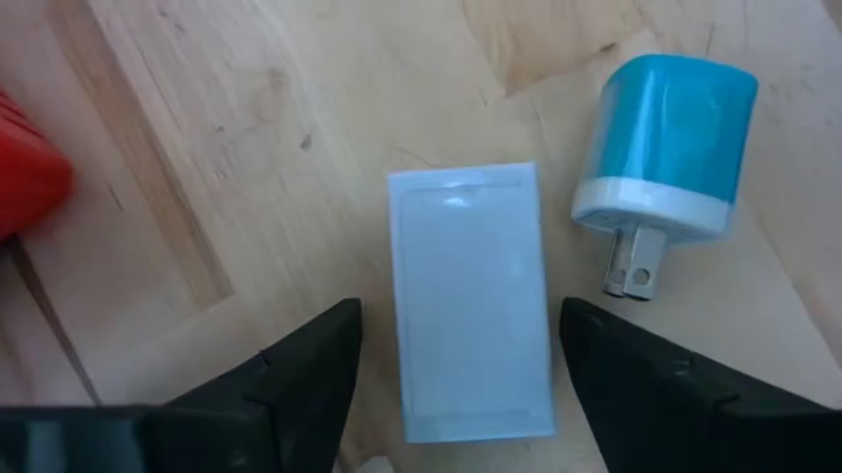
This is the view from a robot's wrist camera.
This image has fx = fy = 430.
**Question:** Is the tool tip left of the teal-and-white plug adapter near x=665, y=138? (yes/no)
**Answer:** yes

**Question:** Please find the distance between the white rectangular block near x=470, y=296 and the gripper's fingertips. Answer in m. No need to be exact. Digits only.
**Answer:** 0.02

